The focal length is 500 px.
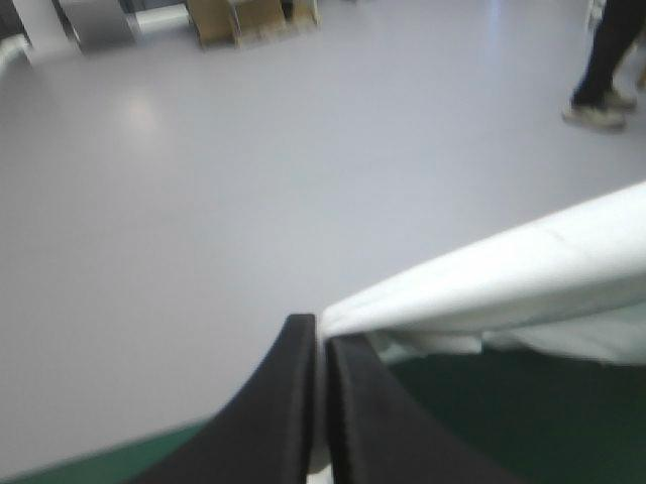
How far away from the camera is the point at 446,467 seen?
0.061 m

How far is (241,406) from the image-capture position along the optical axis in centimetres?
8.1

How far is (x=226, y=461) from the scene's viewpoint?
6.3 cm
